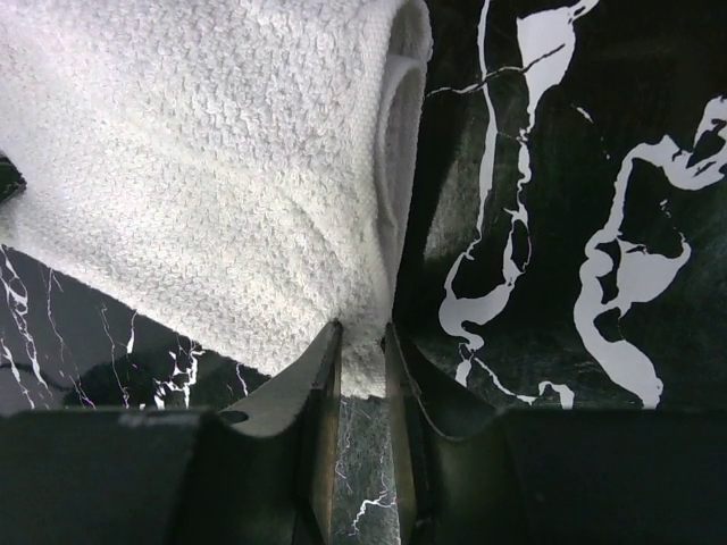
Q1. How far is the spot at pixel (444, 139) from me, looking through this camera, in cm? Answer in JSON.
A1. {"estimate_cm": 12.5}

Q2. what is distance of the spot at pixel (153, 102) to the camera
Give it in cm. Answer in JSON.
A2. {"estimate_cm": 14.8}

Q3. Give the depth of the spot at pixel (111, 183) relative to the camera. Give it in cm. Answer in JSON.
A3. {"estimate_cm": 17.8}

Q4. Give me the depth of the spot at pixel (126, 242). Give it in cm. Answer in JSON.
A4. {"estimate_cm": 18.3}

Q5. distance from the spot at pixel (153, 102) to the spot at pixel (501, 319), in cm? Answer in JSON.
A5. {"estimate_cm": 13.4}

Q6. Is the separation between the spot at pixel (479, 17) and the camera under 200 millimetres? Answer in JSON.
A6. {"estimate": true}

